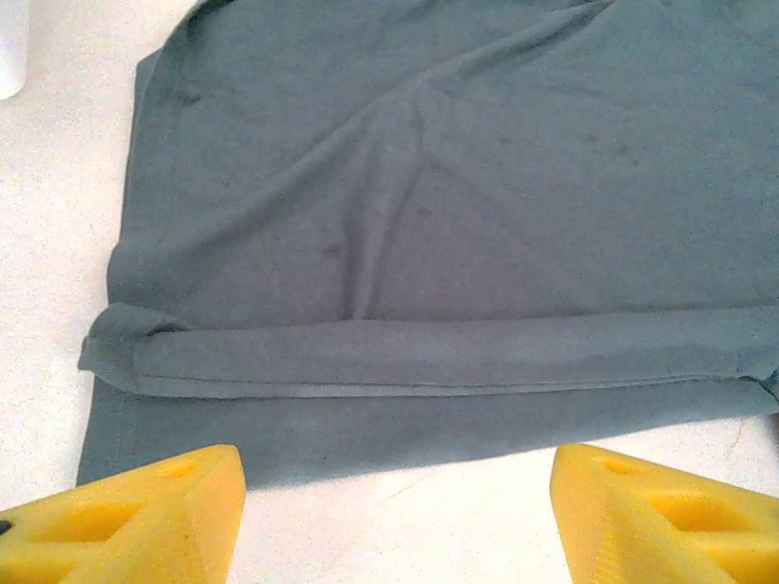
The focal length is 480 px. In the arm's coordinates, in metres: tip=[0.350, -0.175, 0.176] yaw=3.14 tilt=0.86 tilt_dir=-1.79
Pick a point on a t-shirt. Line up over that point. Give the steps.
T-shirt: pixel (463, 219)
Where the gripper would land: (321, 479)
Error right in the picture: about 0.082 m
Error up in the picture: about 0.152 m
Picture right, in the arm's axes = (cos(yaw), sin(yaw)) = (cos(3.14), sin(3.14)) = (-1.000, 0.002)
Picture up, in the arm's axes = (-sin(yaw), cos(yaw)) = (-0.002, -1.000)
Move = error right * picture right + error up * picture up = 0.082 * (-1.000, 0.002) + 0.152 * (-0.002, -1.000) = (-0.082, -0.152) m
Target = tip + move = (0.350, -0.175) + (-0.082, -0.152) = (0.268, -0.327) m
Distance to move = sqrt((-0.082)^2 + (-0.152)^2) = 0.173 m
Lined up before moving (within 0.02 m)? 0.173 >= 0.02, so no
